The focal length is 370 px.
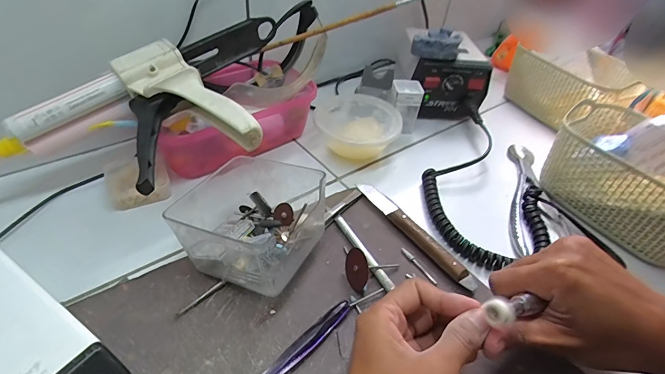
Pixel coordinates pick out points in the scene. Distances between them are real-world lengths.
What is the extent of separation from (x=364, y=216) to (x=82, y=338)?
0.244 m

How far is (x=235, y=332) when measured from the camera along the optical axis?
0.274 m

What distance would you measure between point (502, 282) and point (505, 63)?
1.782 ft

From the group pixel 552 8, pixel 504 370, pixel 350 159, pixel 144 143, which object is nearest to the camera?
pixel 504 370

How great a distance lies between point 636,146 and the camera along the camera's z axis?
1.340 ft

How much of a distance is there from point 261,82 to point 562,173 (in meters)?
0.339

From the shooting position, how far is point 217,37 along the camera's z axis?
376 mm

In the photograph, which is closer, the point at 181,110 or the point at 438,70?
the point at 181,110

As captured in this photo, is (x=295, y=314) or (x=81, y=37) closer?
(x=295, y=314)

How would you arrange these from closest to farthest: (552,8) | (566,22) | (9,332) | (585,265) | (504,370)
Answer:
(9,332) → (585,265) → (504,370) → (552,8) → (566,22)

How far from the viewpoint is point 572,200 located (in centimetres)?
39.2

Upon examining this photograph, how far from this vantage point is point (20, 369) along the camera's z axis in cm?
18.3

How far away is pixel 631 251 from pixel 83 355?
0.453 metres

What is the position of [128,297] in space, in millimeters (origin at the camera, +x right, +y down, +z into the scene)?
(-158, 85, 287)

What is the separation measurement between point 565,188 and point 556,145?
0.047m

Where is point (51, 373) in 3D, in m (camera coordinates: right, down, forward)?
(-0.139, 0.092, 0.183)

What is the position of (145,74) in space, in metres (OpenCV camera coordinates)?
(-0.168, -0.102, 0.334)

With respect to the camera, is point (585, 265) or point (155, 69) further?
point (155, 69)

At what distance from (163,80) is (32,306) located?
0.663ft

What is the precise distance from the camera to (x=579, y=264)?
23.9 cm

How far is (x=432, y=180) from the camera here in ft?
1.317

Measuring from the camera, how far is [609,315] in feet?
0.751

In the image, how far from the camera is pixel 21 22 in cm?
42.5
